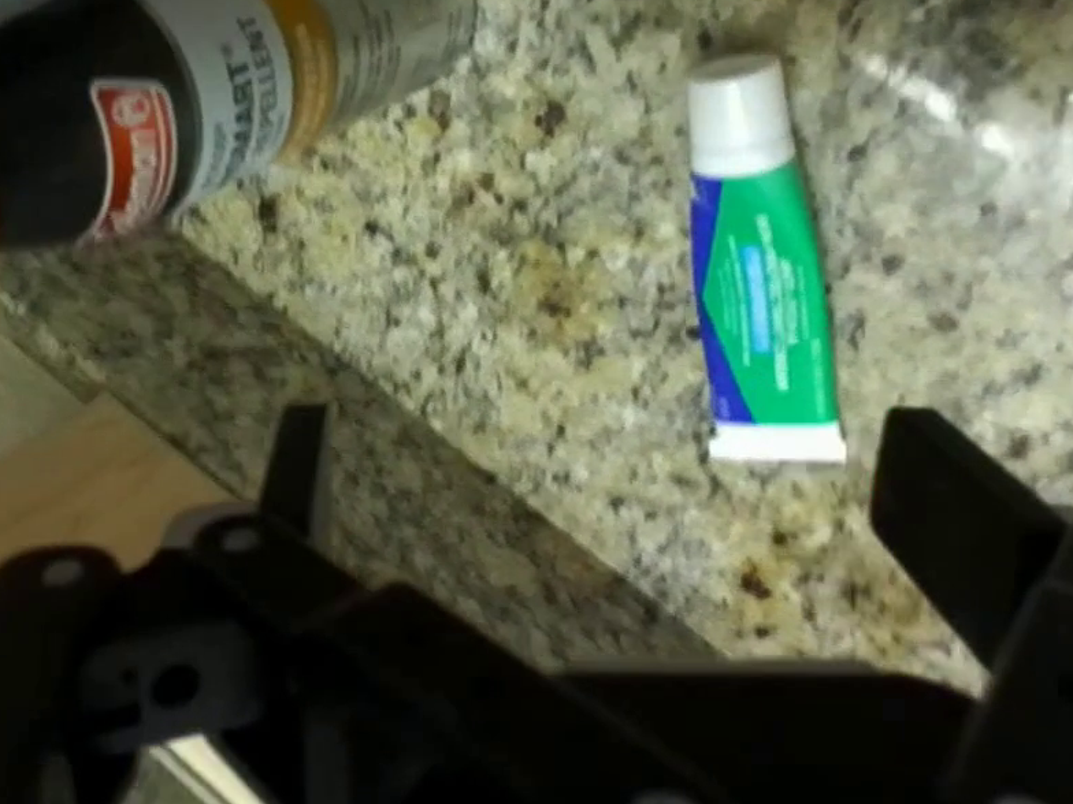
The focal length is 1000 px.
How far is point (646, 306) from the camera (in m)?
0.297
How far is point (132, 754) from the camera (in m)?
0.113
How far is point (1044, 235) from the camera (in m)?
0.240
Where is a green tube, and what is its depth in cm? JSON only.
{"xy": [765, 287], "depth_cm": 26.3}
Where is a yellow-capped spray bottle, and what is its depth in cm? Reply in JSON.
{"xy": [151, 99], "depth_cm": 17.3}
